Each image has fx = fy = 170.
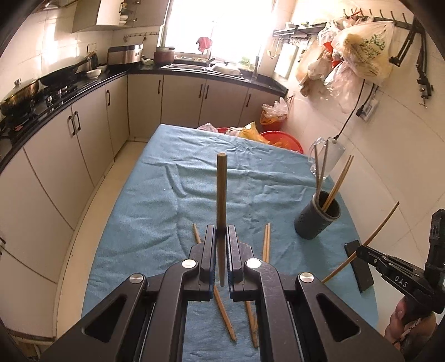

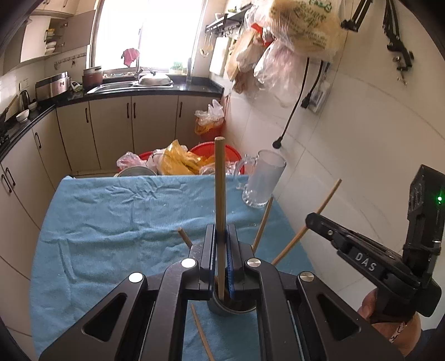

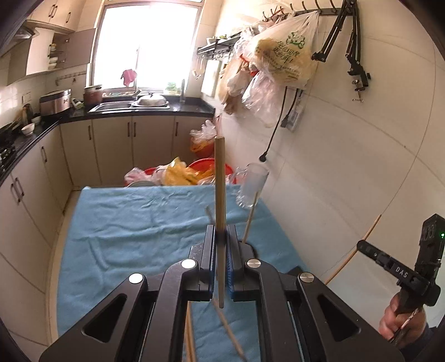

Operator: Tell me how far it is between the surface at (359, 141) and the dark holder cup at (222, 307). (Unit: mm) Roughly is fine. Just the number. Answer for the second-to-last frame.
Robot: 479
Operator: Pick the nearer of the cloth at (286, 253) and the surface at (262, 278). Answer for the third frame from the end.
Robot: surface at (262, 278)
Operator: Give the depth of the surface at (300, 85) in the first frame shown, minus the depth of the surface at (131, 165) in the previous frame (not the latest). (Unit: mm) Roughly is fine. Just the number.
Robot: 241
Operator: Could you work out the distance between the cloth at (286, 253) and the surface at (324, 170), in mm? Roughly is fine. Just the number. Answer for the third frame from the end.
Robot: 195
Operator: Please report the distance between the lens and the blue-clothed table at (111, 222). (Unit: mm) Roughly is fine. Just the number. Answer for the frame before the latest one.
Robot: 340
